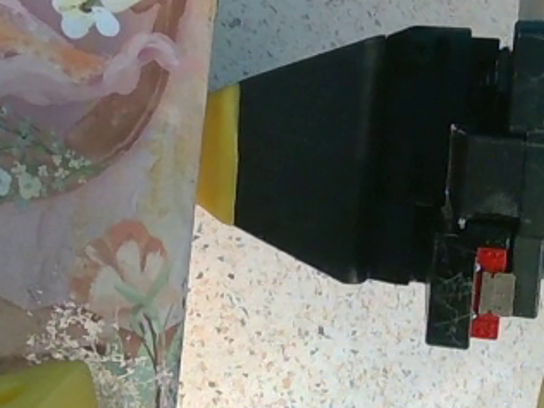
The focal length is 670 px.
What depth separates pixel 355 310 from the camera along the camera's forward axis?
11.25 inches

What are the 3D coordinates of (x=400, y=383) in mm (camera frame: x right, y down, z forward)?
(56, 78, 296)

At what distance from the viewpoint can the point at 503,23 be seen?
44.9 centimetres

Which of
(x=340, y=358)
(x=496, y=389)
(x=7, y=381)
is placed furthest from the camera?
(x=496, y=389)

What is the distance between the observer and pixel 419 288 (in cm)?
31.9

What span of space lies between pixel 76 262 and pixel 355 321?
0.20m

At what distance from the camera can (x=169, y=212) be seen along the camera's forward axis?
11.6 cm

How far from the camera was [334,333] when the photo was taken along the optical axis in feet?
0.90

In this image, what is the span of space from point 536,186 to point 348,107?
1.90 inches

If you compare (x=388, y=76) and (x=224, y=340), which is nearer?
(x=388, y=76)

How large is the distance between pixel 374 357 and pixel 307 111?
160 mm

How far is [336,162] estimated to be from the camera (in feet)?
0.52

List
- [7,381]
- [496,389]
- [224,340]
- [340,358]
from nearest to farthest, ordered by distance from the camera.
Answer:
[7,381], [224,340], [340,358], [496,389]

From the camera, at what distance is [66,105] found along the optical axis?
0.10 meters

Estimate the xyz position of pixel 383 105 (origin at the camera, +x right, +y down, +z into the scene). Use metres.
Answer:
(0.027, -0.023, 0.158)

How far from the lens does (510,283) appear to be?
0.13m

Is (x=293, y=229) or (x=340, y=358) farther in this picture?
(x=340, y=358)

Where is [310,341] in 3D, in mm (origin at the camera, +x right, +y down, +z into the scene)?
(15, 53, 265)

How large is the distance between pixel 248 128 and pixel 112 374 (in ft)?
0.25

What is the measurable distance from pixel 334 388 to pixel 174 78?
0.596 ft

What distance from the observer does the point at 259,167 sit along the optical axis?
0.16 metres

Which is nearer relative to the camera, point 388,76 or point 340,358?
point 388,76
